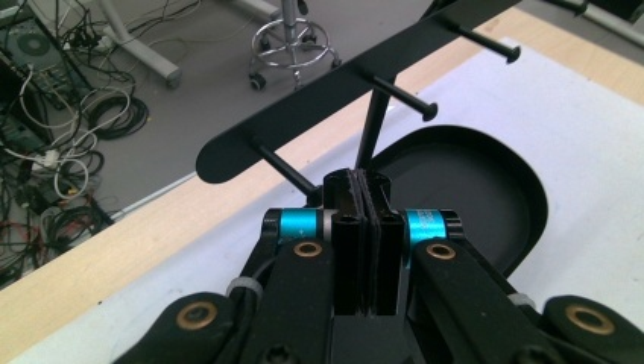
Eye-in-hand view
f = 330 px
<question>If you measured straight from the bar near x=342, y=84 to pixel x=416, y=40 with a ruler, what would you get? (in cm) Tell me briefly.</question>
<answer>~5.3 centimetres</answer>
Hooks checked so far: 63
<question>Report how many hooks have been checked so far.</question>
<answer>So far, 63 hooks have been checked.</answer>
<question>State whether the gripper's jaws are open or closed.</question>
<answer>Closed</answer>
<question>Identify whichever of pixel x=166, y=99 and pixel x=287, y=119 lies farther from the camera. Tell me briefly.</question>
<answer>Pixel x=166, y=99, it's more distant.</answer>
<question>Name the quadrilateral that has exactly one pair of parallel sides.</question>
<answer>A trapezoid (or trapezium)</answer>
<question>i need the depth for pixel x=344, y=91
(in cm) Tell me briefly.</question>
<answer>Roughly 15.8 centimetres from the viewpoint.</answer>
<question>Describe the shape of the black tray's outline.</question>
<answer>Rounded, like an oval</answer>
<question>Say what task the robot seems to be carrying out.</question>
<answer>Handling a black stand with pegs</answer>
